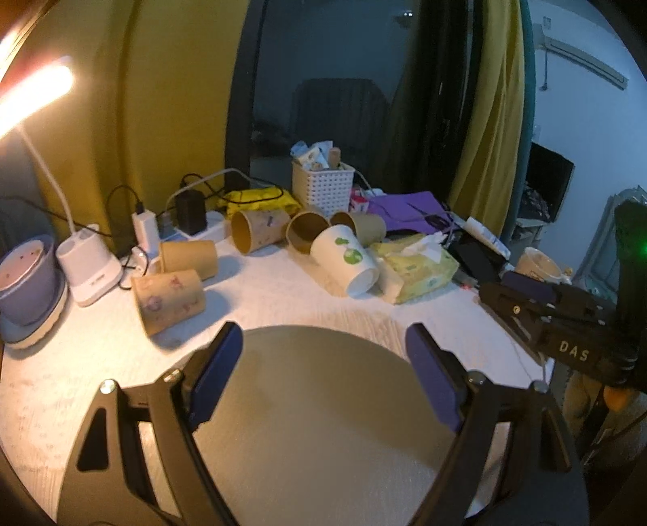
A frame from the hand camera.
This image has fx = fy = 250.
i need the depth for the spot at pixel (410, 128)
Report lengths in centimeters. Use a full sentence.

The distance from the camera to the spot at pixel (410, 128) is 92.1cm.

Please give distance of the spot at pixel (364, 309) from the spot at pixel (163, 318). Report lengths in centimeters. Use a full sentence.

The 3D distance between the spot at pixel (364, 309) and the spot at pixel (163, 318) comes to 24.6cm.

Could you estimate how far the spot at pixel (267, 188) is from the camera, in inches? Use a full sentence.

Relative to the camera, the spot at pixel (267, 188) sits at a depth of 18.7in.

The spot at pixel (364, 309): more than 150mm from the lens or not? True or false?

True

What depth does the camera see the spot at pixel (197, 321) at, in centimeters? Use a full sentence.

The camera sees the spot at pixel (197, 321) at a depth of 26.8cm.

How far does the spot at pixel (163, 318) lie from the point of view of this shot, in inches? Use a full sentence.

The spot at pixel (163, 318) appears at a camera distance of 8.7in.

